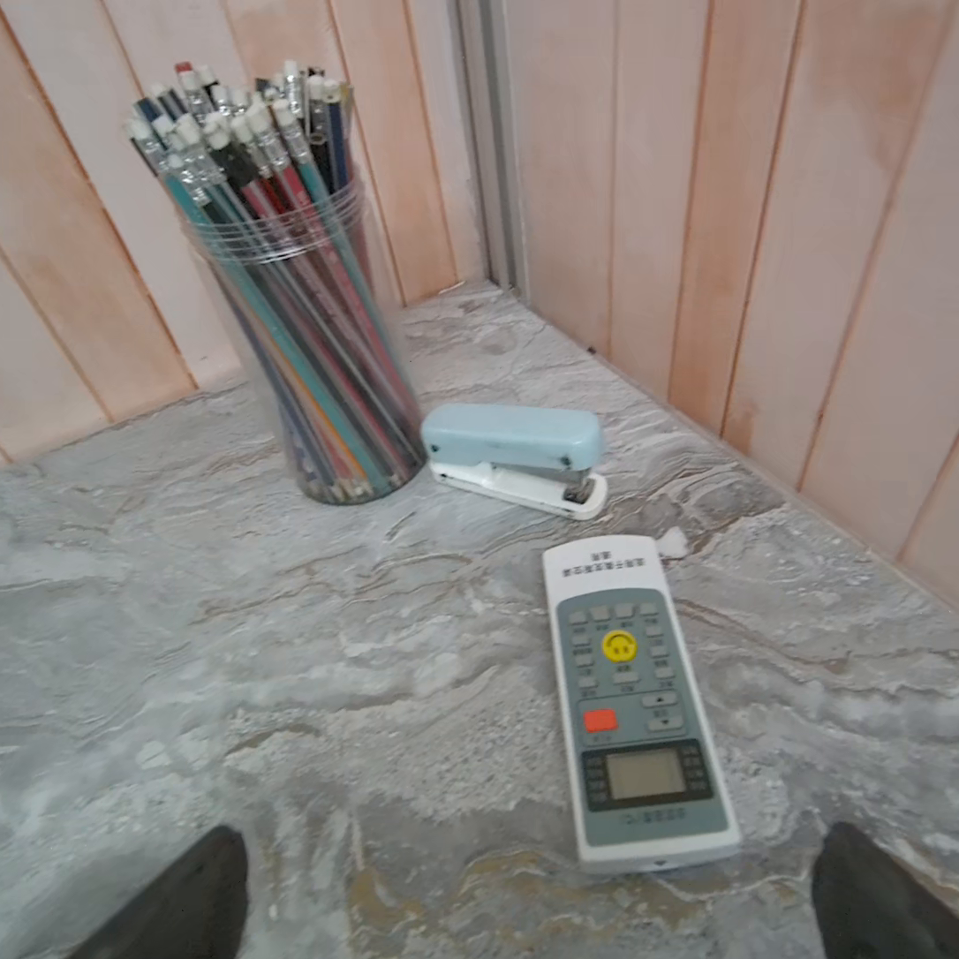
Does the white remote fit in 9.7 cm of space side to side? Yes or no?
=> yes
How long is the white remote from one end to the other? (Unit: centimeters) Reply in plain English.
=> Measured along its longest side, the white remote is about 13.3 cm.
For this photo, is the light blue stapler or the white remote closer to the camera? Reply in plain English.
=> Comparing how far the light blue stapler and the white remote are from the camera, the nearer is the white remote.
